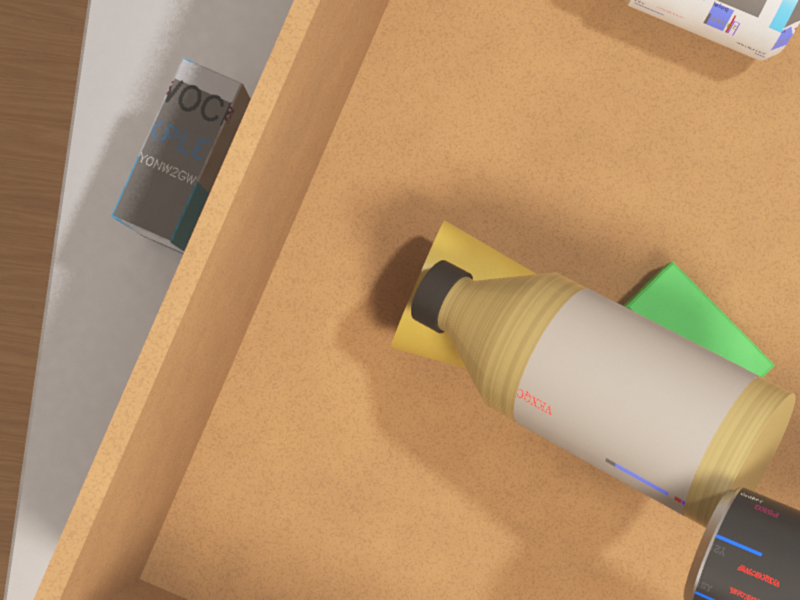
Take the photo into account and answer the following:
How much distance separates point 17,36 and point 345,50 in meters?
1.063

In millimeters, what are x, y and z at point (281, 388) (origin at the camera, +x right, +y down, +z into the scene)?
(-58, 43, 794)

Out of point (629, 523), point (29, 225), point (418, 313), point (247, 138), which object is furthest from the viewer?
point (29, 225)

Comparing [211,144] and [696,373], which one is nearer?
[696,373]

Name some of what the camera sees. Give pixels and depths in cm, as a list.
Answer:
- bottle [609,385]: 65.2 cm

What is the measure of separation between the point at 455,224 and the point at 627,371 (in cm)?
17.4

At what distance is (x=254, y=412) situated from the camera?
31.23 inches

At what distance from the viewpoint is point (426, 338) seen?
2.435 ft

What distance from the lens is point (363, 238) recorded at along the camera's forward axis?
79.8 centimetres

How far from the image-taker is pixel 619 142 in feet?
2.627

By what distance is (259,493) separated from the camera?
0.791 meters

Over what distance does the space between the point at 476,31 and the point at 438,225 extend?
3.88 inches

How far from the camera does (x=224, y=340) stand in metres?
0.725

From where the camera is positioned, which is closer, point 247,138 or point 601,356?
point 247,138

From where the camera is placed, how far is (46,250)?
168.4 cm

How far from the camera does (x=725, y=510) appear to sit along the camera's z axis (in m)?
0.608

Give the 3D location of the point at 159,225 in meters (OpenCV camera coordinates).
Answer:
(-0.105, -0.033, 0.707)

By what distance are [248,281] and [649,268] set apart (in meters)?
0.205
